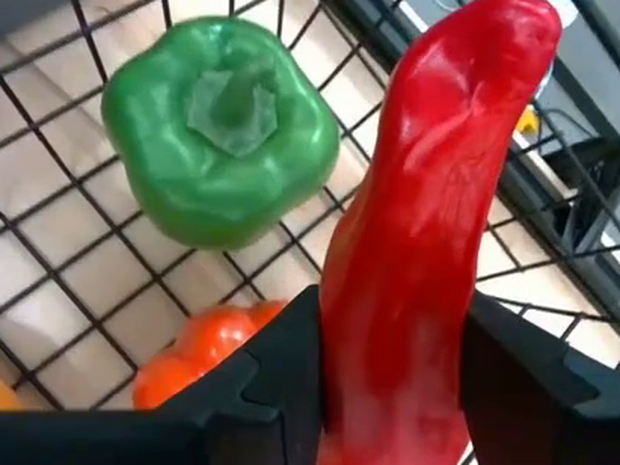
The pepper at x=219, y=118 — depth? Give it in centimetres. About 14.9 centimetres.
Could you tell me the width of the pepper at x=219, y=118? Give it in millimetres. About 65 millimetres.
